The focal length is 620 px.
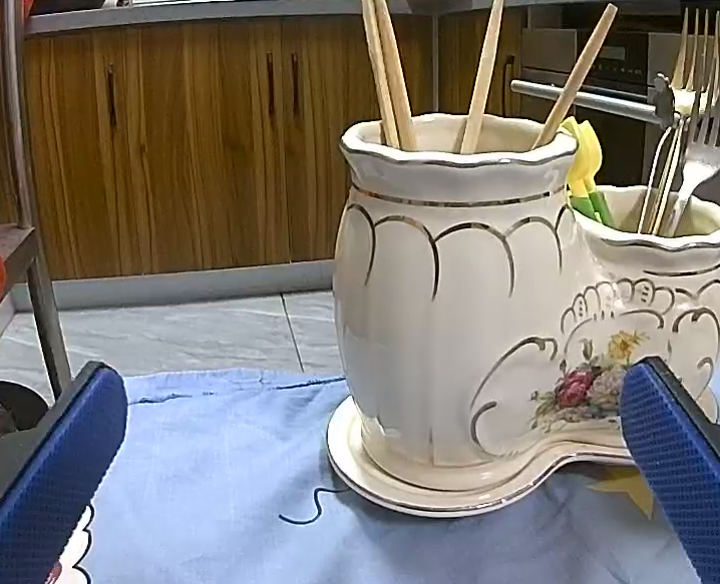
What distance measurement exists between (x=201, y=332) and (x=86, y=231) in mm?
401

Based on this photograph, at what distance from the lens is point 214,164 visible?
1499mm

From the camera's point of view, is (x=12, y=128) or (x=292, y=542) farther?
(x=12, y=128)

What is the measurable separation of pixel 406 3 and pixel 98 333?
44.85 inches

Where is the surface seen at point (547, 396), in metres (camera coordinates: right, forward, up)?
(0.067, 0.216, -0.039)

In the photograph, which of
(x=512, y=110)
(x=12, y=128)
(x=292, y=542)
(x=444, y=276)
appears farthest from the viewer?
(x=512, y=110)

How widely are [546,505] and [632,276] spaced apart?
4.04 inches

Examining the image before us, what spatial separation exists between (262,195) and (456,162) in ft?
4.673

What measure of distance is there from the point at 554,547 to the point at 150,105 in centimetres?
143.1

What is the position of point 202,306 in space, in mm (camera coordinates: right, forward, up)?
(-422, 1624, -44)

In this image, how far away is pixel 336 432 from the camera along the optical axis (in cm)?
26.6

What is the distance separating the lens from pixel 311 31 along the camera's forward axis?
4.654ft

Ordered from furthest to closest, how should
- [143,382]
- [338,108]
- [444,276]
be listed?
[338,108]
[143,382]
[444,276]

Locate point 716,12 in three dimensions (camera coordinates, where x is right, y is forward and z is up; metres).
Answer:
(0.425, 0.586, 0.315)

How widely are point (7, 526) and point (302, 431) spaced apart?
0.220 m

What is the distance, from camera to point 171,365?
1347 mm

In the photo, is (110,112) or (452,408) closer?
(452,408)

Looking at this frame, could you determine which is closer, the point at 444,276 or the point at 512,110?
the point at 444,276

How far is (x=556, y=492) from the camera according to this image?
25.1 cm

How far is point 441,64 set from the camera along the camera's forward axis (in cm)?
147.8

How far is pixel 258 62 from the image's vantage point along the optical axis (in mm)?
1422

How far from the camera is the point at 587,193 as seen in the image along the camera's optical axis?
247 millimetres

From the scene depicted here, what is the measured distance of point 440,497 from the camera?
22.8 centimetres
